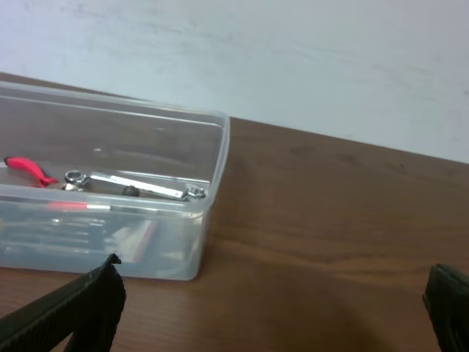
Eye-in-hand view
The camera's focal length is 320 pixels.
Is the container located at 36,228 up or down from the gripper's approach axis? You'd move down.
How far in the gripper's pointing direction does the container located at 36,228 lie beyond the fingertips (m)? About 0.128 m, forward only.
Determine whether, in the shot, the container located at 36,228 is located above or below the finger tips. The container located at 36,228 appears above the finger tips in the shot.
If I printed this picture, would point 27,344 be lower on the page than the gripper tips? Yes.
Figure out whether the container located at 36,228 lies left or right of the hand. Confirmed: left.
